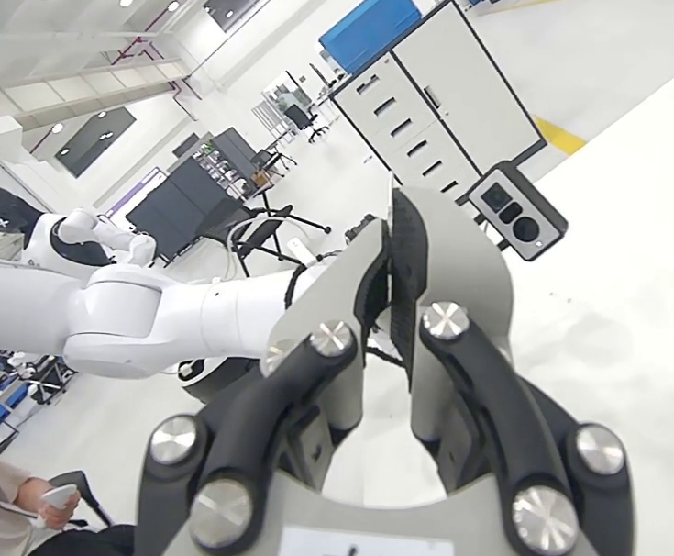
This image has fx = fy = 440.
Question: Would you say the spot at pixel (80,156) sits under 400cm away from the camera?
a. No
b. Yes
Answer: a. No

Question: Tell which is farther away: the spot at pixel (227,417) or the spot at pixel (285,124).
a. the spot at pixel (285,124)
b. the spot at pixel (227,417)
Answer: a. the spot at pixel (285,124)

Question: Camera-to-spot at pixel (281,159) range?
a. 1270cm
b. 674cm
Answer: b. 674cm

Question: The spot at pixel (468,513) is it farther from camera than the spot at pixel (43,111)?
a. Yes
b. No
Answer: b. No

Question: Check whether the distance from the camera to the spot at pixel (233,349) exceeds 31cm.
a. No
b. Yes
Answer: b. Yes

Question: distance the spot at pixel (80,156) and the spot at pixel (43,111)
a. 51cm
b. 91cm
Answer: b. 91cm

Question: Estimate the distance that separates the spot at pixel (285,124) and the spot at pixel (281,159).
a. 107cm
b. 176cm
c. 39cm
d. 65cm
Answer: d. 65cm

